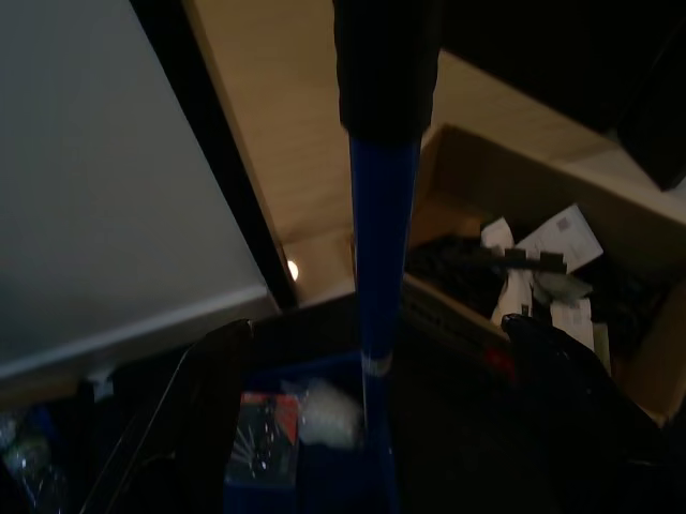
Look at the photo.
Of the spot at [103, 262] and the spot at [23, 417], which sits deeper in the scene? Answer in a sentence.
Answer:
I think the spot at [23, 417].
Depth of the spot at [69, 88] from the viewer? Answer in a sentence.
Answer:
I'd say 34.5 centimeters.
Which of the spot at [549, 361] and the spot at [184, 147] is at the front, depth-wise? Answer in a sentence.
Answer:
The closer one is the spot at [549, 361].
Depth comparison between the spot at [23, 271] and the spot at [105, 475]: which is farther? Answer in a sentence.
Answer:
That would be the spot at [23, 271].
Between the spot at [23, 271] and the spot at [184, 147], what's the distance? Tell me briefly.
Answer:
Around 24.7 centimeters.
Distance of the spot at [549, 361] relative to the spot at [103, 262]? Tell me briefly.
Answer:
approx 53.7 centimeters
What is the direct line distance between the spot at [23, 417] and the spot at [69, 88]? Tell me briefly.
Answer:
Close to 54.7 centimeters.
